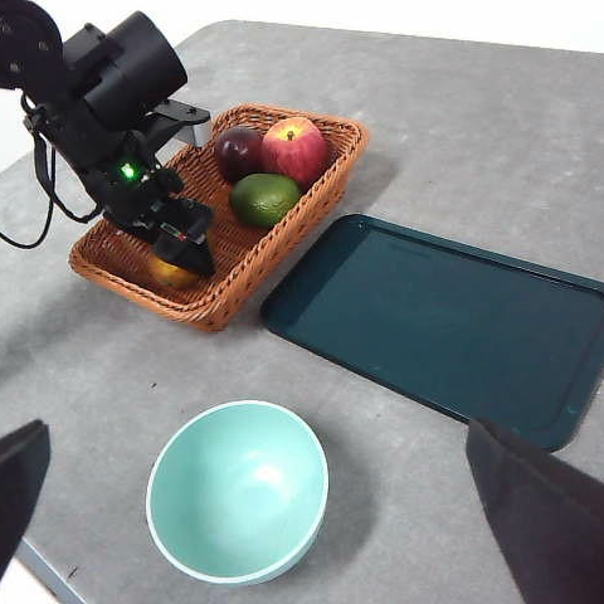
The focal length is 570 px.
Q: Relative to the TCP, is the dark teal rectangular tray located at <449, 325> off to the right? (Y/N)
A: Y
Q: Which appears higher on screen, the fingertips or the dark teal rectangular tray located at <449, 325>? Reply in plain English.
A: The dark teal rectangular tray located at <449, 325> is higher in the frame.
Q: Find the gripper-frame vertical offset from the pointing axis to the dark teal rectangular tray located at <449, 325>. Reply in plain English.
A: For the arm to point straight at the dark teal rectangular tray located at <449, 325>, its up/down shift in the end effector's frame is 0.116m down.
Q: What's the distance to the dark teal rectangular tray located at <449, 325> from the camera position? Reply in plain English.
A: Along the camera's viewing axis, the dark teal rectangular tray located at <449, 325> is 0.466m out.
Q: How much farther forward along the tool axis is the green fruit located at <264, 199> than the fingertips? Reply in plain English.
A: Looking down the gripper's axis, the fingertips are behind the green fruit located at <264, 199> by 0.443m.
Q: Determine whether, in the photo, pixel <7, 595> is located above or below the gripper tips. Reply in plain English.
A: Pixel <7, 595> appears below the gripper tips in the photo.
